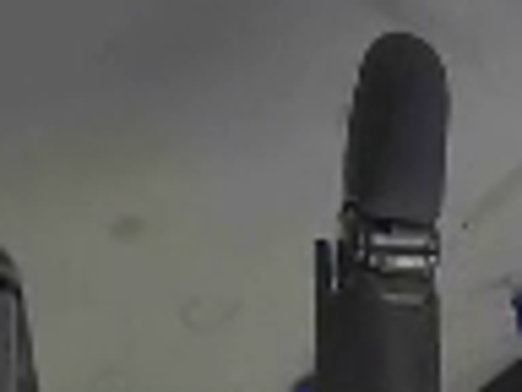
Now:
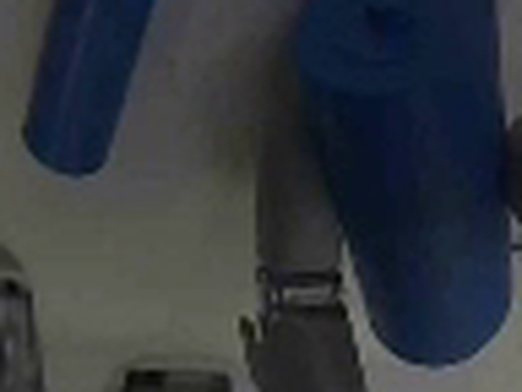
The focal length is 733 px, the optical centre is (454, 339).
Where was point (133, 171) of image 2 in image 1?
out of view
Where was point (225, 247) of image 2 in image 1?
out of view
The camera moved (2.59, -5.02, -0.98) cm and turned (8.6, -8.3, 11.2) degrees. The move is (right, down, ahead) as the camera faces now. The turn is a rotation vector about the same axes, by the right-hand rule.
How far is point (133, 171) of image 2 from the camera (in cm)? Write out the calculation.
Match in image 1: out of view, so can't triangulate
Estimated depth ≈ 12.2 cm
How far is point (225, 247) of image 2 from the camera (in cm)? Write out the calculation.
Match in image 1: out of view, so can't triangulate
Estimated depth ≈ 14.5 cm
